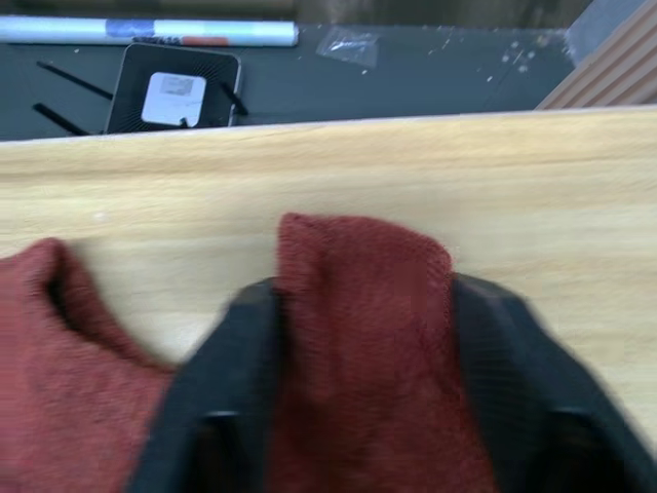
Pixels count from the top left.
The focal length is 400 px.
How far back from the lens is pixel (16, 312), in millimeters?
87 millimeters.
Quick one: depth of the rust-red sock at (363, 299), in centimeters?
9.5 centimeters.
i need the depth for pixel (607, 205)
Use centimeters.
11.2 centimeters.
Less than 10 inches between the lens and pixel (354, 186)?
Yes.
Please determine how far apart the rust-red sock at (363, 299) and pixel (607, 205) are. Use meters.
0.076 meters.
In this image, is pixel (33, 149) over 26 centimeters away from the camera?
No.
